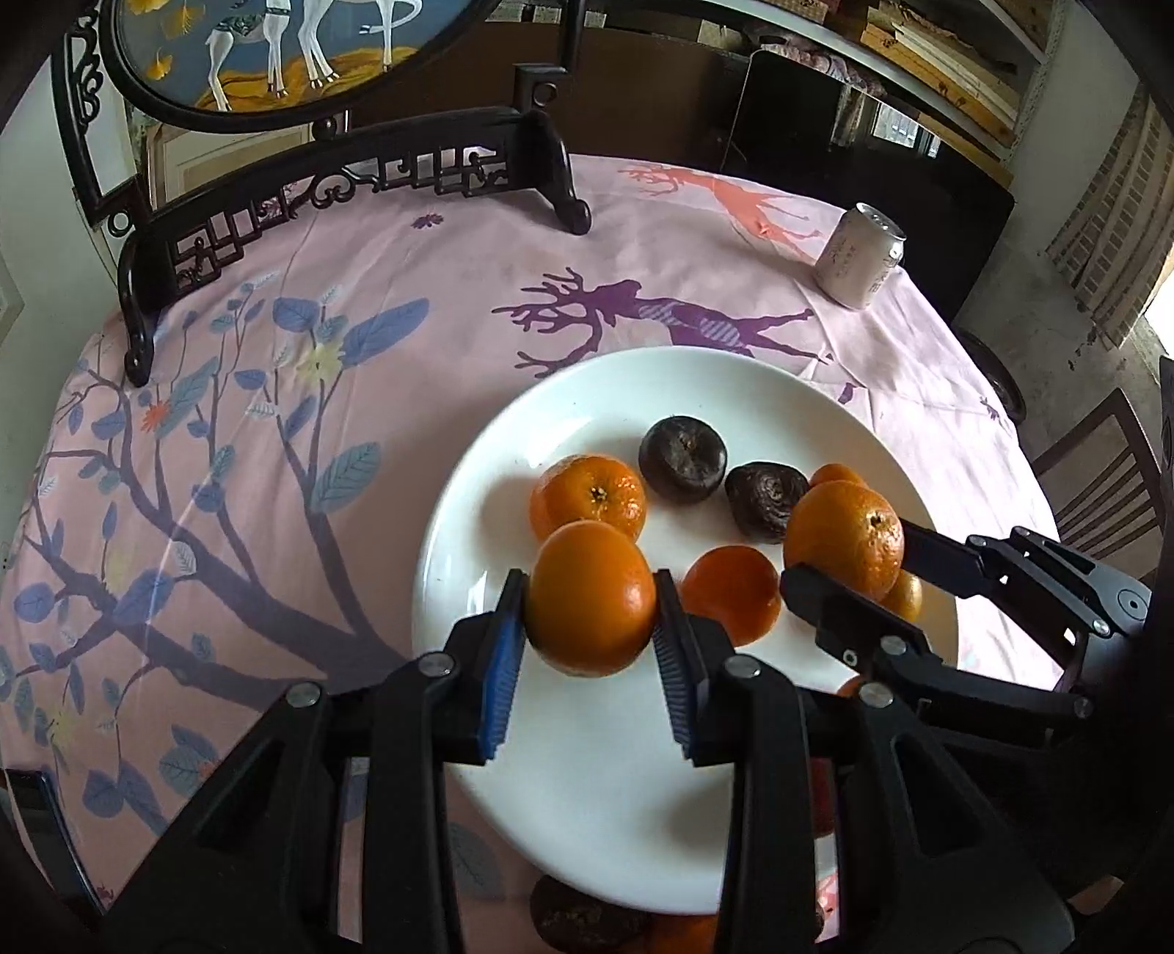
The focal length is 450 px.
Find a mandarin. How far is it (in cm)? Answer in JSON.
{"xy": [593, 591], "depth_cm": 10.0}
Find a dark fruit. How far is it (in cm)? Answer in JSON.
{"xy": [682, 452], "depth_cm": 19.6}
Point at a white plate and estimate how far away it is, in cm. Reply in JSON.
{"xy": [593, 789], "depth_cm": 13.5}
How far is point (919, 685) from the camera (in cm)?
7.3
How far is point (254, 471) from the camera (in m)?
0.187
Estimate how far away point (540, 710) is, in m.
0.150
